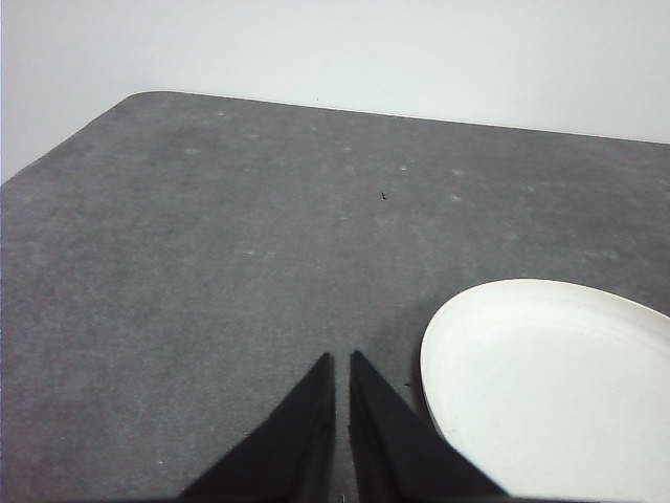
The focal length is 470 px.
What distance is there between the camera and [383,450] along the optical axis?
0.253ft

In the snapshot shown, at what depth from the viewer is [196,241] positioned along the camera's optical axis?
0.376m

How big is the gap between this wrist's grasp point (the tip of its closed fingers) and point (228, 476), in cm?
5.5

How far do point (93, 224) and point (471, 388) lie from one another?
0.310 m

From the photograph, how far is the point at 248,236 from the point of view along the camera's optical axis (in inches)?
15.36

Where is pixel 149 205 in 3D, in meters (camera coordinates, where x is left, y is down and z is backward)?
(0.169, -0.040, -0.415)

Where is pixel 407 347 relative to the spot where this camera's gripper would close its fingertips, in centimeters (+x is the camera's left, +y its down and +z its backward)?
(-4.0, 3.1, -17.9)

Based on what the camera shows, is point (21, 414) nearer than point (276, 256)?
Yes

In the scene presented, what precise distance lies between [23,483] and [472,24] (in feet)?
2.260

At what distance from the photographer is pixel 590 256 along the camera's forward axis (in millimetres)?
424

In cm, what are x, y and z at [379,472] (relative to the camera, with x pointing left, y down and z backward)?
(-0.6, 3.7, -7.9)

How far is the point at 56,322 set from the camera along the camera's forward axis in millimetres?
287

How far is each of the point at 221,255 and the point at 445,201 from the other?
239 mm

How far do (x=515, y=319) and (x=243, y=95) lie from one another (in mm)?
540

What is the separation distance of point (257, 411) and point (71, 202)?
275 millimetres

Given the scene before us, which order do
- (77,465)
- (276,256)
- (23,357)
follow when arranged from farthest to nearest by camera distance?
(276,256)
(23,357)
(77,465)

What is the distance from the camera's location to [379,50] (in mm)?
674

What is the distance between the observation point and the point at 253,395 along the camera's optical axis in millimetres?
257

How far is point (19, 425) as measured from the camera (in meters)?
0.228

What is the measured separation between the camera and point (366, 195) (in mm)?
479

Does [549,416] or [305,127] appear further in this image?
[305,127]

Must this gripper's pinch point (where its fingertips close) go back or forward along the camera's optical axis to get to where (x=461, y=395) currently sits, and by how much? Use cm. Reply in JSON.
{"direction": "forward", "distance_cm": 15.0}

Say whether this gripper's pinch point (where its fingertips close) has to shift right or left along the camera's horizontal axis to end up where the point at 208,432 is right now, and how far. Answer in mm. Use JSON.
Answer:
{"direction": "left", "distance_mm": 67}

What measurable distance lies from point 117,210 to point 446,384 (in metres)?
0.303

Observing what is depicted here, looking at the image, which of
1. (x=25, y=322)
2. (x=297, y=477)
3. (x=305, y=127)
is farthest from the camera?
(x=305, y=127)

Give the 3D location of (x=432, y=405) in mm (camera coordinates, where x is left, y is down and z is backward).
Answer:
(-48, 82, -256)

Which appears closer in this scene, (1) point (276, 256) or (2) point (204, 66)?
(1) point (276, 256)
